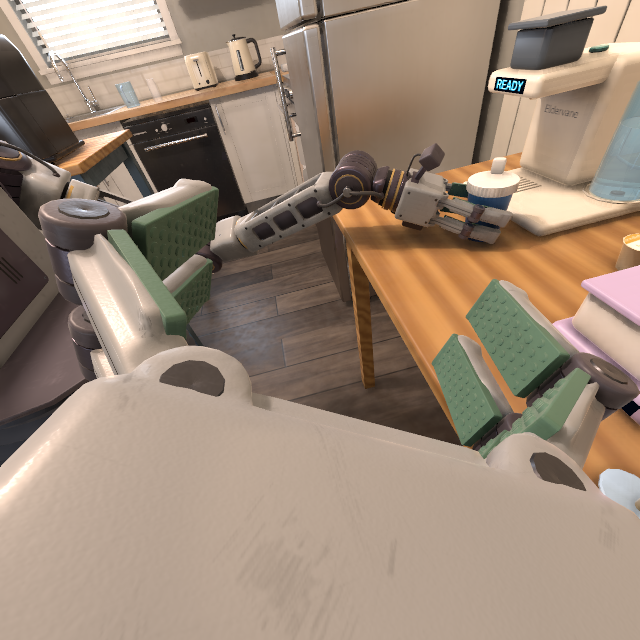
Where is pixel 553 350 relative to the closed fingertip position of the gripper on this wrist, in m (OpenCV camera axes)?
(0.058, 0.023, -0.043)

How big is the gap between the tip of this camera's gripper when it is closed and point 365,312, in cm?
78.2

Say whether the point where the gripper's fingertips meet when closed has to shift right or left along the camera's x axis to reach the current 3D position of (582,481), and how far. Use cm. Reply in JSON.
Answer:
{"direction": "right", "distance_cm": 3.2}

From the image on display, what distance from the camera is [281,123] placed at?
2.139 m

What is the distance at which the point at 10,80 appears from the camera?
0.792m

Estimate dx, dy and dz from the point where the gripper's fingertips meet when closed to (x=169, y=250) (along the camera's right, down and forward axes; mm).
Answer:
(-53, -6, -43)

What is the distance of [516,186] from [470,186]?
6.0cm

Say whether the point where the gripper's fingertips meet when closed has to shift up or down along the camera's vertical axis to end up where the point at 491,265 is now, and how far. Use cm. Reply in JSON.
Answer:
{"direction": "up", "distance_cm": 6.9}

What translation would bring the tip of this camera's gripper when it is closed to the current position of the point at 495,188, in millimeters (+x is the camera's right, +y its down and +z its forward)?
(241, -174, 289)

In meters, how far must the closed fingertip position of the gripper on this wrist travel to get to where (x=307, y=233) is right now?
2.194

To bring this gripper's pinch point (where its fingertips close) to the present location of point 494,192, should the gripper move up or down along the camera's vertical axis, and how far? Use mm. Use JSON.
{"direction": "up", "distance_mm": 170}

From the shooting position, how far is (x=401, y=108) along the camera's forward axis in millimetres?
995

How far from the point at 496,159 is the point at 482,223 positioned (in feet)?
0.299

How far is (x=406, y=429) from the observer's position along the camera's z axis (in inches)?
41.23

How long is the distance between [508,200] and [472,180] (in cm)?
6.0

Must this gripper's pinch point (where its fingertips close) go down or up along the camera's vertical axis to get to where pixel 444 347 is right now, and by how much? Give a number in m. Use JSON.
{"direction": "down", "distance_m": 0.027}

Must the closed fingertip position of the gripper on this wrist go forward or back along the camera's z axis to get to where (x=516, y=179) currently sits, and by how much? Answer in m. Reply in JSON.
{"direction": "forward", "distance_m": 0.297}

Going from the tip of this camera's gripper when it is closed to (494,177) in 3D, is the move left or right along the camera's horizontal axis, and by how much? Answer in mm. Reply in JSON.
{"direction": "right", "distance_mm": 254}

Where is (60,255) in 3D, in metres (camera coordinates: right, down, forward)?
(-0.057, -0.014, 0.064)

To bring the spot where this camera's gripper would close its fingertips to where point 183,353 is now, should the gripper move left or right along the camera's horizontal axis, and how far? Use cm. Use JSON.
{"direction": "left", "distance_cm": 2.9}
